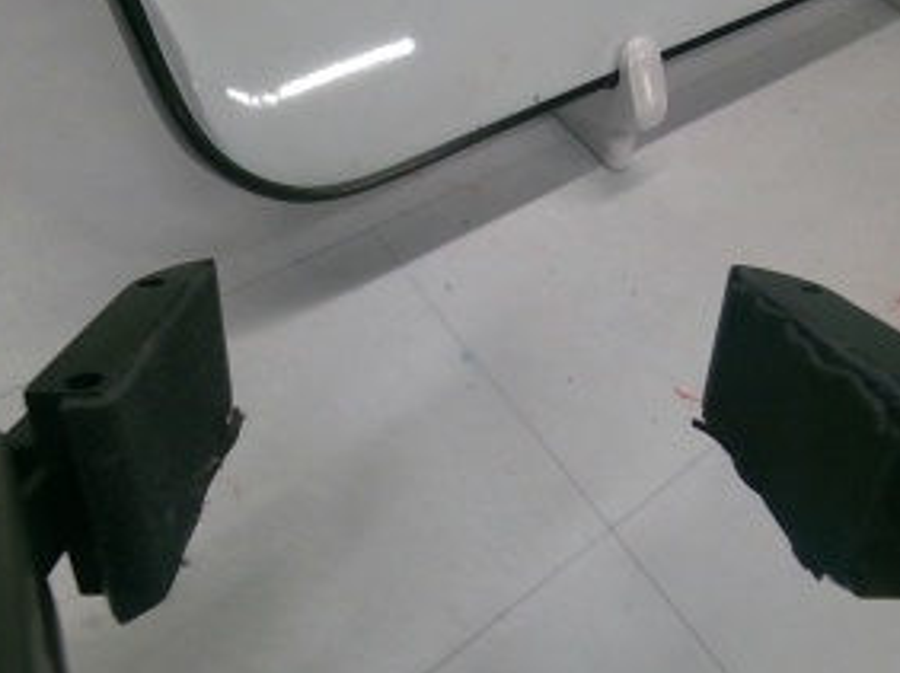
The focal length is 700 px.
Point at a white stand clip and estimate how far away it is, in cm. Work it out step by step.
Pixel: (607, 116)
Edges: (586, 145), (663, 69)
Size in pixels = √((663 - 586)² + (145 - 69)²) = 108 px
Real size ≈ 2.9 cm
Distance = focal length · real size / size in pixels = 700 · 2.9 / 108 = 18.8 cm
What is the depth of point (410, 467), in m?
0.148
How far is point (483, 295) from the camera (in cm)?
17.2
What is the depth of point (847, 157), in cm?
22.1
